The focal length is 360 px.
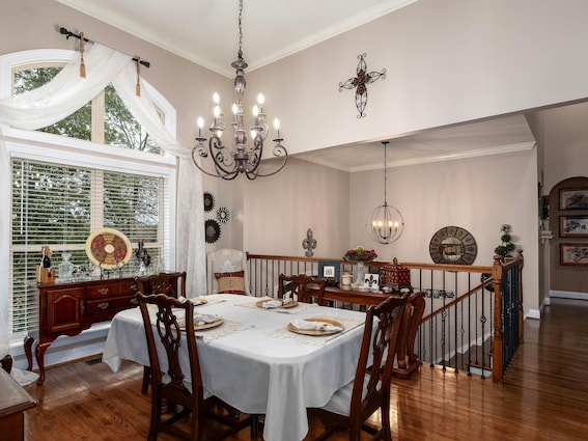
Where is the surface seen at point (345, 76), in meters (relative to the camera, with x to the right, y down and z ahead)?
(0.62, -1.71, 4.20)

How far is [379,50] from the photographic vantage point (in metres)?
3.92

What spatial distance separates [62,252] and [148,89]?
2140 mm

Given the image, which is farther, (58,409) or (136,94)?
(136,94)

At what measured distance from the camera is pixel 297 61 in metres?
4.71

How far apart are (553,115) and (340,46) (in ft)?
16.9

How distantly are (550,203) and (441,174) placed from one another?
284cm

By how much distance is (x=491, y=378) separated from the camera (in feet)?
10.7

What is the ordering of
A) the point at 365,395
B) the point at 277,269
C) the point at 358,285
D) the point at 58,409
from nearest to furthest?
1. the point at 365,395
2. the point at 58,409
3. the point at 358,285
4. the point at 277,269

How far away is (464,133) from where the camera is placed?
5.03 m

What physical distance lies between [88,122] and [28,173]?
2.73 feet

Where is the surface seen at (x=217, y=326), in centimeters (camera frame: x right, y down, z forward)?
(-49, 67, 228)

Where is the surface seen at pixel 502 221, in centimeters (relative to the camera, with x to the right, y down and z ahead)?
(354, 2, 591)

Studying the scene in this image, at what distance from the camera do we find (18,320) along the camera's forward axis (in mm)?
3533

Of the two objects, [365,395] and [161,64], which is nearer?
[365,395]

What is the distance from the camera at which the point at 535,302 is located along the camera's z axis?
558 cm

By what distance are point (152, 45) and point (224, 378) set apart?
164 inches

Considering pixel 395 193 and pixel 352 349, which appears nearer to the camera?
pixel 352 349

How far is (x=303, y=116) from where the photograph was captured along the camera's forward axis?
4.62 m

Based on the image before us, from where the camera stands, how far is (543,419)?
2.53 metres

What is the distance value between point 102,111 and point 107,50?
66 centimetres

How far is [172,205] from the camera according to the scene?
15.2 feet

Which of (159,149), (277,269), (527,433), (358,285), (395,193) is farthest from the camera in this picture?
(395,193)
